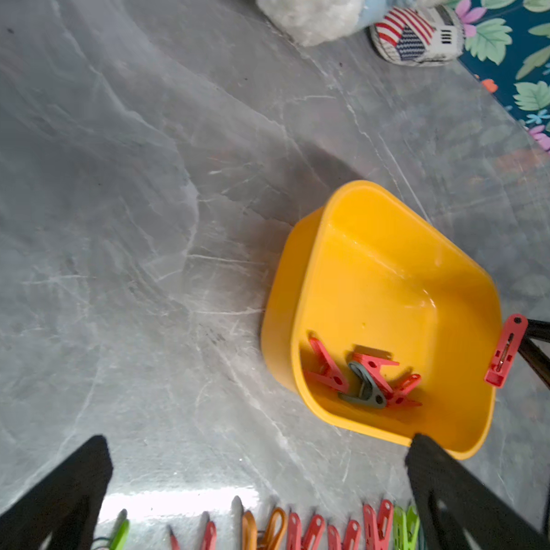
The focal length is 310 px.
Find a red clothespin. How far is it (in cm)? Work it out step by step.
Location: (516, 323)
Endpoints: (491, 384), (520, 314)
Size in pixels = √((520 − 491)² + (384 − 314)²) = 76 px
Real size ≈ 5.3 cm
Distance = focal length × real size / size in pixels = 310 × 5.3 / 76 = 21.6 cm
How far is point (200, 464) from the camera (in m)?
0.218
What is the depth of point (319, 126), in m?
0.295
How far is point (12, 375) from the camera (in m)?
0.171
